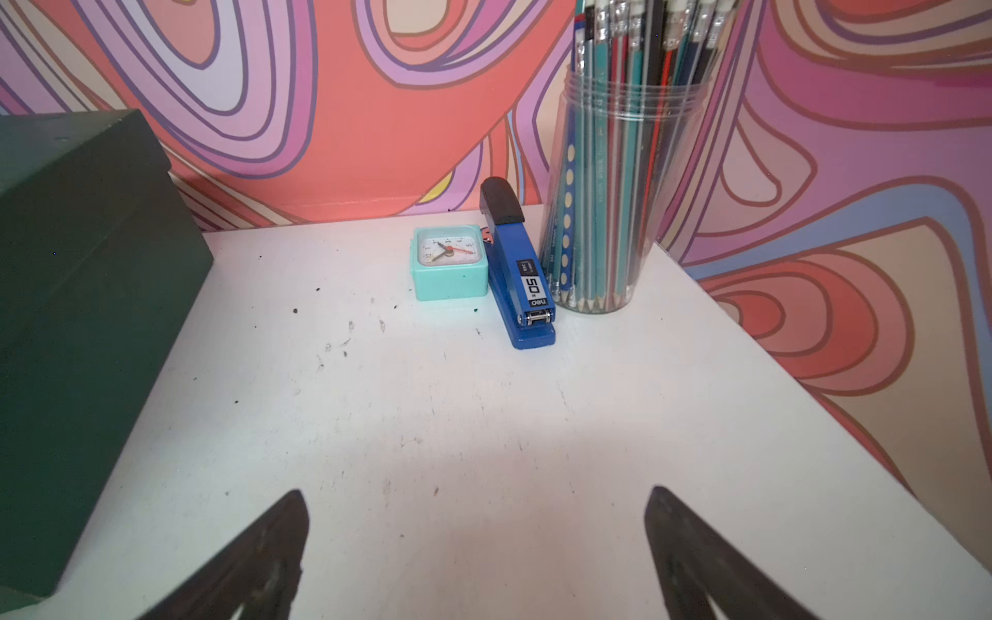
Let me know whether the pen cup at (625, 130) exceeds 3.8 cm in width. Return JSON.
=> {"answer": true}
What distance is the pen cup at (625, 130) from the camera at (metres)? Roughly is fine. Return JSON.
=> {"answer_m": 0.20}
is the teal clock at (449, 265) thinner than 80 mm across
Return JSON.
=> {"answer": true}
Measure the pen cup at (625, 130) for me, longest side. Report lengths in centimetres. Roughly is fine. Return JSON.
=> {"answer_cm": 15}
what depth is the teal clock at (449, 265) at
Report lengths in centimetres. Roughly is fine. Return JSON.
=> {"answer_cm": 28}
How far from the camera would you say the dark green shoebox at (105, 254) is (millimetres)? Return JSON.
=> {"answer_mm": 192}
